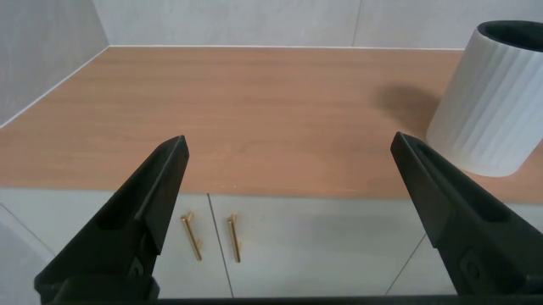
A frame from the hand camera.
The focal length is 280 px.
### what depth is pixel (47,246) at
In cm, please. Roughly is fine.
58

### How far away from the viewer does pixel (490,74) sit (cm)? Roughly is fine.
36

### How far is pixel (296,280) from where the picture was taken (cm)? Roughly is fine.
68

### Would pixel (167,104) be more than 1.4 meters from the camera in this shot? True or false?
False.

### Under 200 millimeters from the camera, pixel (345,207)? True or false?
False.

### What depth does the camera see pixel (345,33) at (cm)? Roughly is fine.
84

